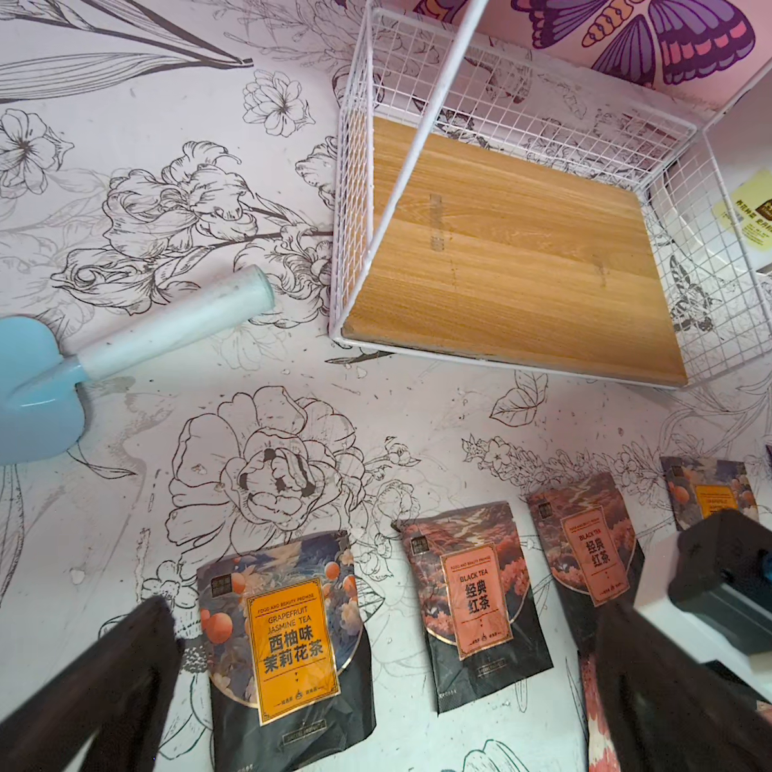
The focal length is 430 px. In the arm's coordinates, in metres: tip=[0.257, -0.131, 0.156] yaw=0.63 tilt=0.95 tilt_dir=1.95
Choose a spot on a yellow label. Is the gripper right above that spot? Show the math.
Yellow label: pixel (294, 663)
Where the gripper would land: (298, 607)
Error right in the image ~ 0.000 m
Error up in the image ~ -0.021 m
Image right, in the arm's axes = (cos(yaw), sin(yaw)) = (cos(0.63), sin(0.63)) = (0.808, 0.589)
Image up, in the arm's axes = (-sin(yaw), cos(yaw)) = (-0.589, 0.808)
Move = error right * image right + error up * image up = 0.000 * (0.808, 0.589) + (-0.021) * (-0.589, 0.808) = (0.012, -0.017) m
Goal = tip + move = (0.257, -0.131) + (0.012, -0.017) = (0.269, -0.148) m
Length of the move = sqrt(0.012**2 + (-0.017)**2) = 0.021 m
Lined up (within 0.02 m)? 0.021 >= 0.02, so no
